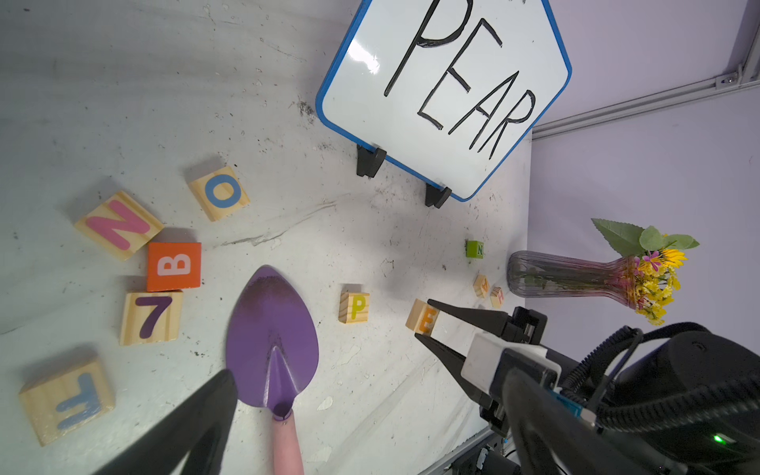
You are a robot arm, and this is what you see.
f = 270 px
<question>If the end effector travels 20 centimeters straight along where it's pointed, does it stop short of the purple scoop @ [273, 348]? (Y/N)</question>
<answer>N.</answer>
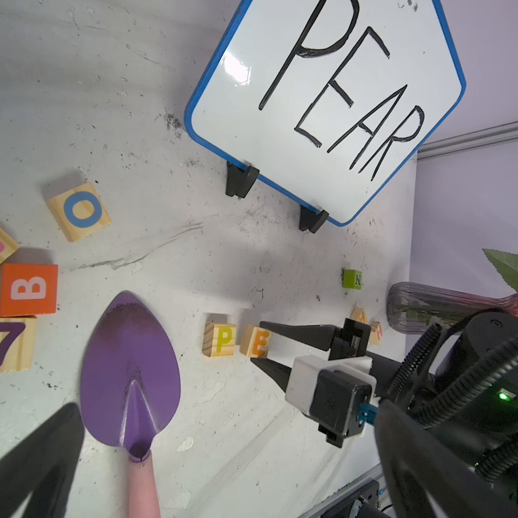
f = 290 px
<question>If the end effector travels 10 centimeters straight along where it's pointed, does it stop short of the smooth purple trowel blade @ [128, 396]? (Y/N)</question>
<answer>N.</answer>
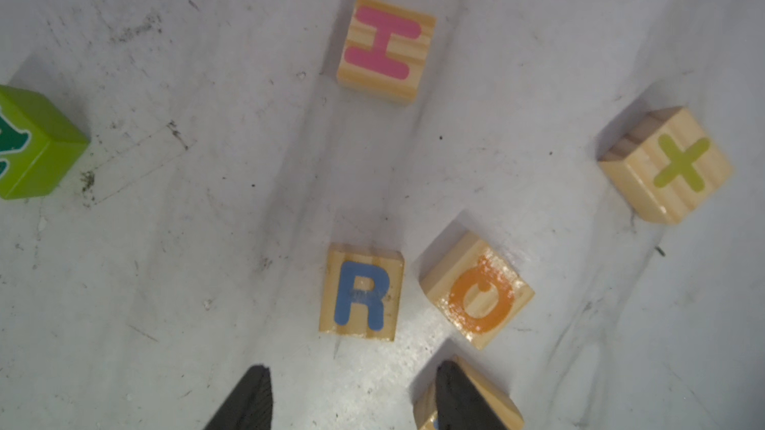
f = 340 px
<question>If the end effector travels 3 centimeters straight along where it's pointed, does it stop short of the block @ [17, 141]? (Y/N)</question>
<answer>Y.</answer>
